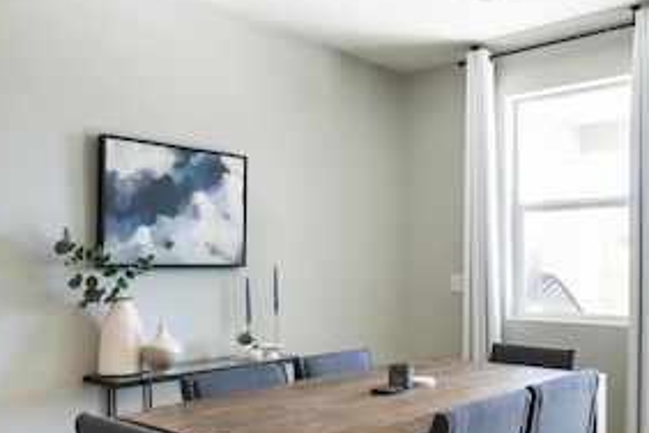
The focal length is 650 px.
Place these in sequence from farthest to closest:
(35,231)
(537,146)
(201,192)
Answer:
(537,146) → (201,192) → (35,231)

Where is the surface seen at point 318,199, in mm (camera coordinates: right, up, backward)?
(-9, 104, -4341)

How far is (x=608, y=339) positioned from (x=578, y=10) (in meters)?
1.95

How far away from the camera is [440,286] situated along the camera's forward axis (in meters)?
4.62

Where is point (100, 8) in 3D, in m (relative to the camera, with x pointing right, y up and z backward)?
(-1.05, 1.00, -3.40)

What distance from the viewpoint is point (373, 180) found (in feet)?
15.4

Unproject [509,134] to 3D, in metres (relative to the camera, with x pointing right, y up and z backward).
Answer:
(1.28, 0.55, -4.33)

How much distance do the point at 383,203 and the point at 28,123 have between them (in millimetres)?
2403

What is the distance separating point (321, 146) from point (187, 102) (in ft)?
3.25

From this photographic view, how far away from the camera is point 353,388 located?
102 inches

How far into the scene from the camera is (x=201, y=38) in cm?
378

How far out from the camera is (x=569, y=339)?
3899 mm

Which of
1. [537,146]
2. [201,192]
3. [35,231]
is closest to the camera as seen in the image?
[35,231]

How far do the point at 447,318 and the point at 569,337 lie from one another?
3.02 ft

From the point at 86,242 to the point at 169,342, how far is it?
61cm

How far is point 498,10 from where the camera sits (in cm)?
370

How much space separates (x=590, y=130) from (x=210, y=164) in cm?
238

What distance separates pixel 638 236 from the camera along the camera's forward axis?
342 centimetres

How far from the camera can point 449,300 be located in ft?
14.9

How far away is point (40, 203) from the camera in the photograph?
10.3 ft

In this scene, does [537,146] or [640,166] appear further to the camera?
[537,146]

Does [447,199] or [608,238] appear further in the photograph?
[447,199]
